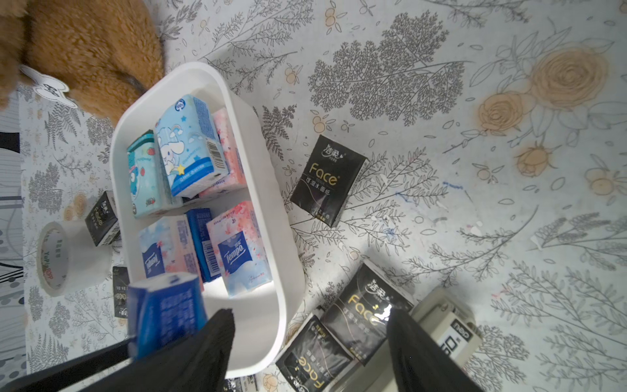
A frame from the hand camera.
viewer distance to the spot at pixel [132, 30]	25.6 centimeters
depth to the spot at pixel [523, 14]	15.9 centimeters
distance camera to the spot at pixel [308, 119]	21.9 centimeters
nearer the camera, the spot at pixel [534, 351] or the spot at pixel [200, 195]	the spot at pixel [534, 351]
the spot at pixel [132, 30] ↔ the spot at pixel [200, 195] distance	20.5 centimeters
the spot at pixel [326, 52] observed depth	21.2 centimeters
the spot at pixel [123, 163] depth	23.2 centimeters
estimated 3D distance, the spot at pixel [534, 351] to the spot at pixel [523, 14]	22.4 centimeters
